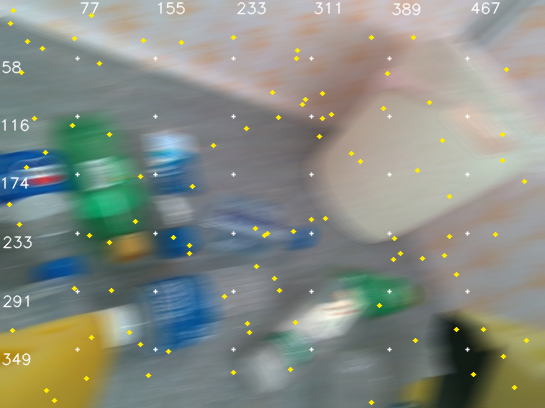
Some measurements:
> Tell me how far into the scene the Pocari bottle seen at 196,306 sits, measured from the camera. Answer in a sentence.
That's 28.3 cm.
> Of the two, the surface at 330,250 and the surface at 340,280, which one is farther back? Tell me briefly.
Probably the surface at 330,250.
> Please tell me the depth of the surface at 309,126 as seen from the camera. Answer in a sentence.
The surface at 309,126 sits about 73.5 cm away.
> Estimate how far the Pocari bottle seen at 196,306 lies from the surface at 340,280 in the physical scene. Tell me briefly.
Looks like 20.1 cm.
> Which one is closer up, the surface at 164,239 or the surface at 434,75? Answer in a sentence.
Pretty sure it's the surface at 164,239.
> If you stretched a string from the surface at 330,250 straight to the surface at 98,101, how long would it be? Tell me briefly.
~39.4 cm
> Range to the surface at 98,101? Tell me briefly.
Somewhere near 42.8 cm.
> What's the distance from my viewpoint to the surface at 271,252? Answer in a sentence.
It's 42.2 cm away.
